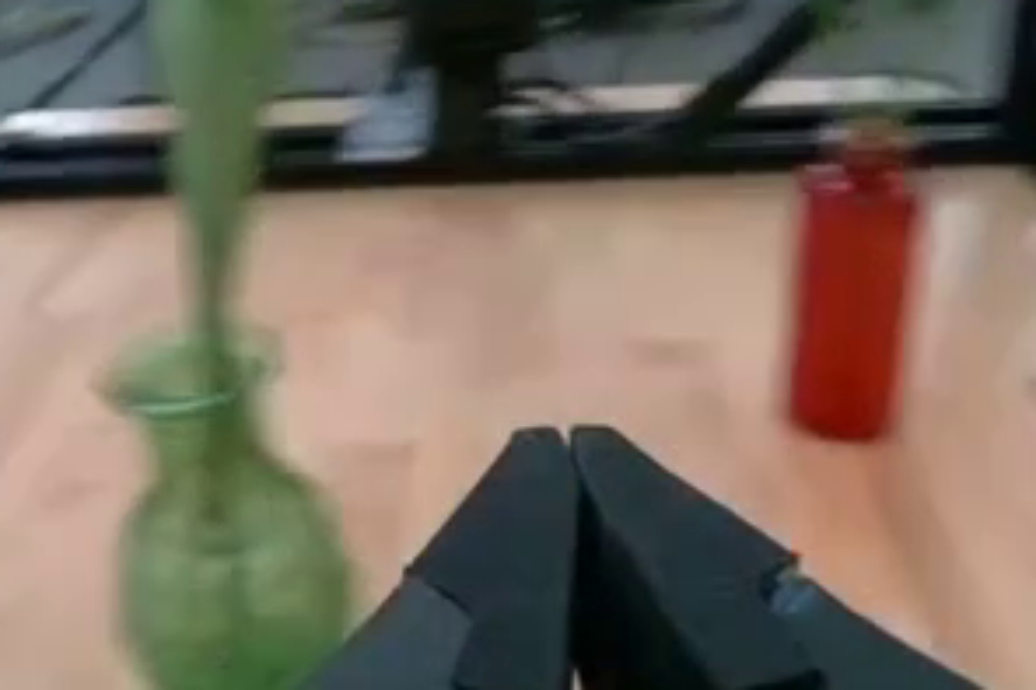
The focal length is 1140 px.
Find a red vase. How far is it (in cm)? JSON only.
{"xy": [855, 208], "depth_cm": 46.1}
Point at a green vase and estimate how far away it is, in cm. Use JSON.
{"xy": [232, 558], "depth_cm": 33.9}
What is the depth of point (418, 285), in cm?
64.7
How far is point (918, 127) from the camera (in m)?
0.770
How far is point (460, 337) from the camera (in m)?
0.597
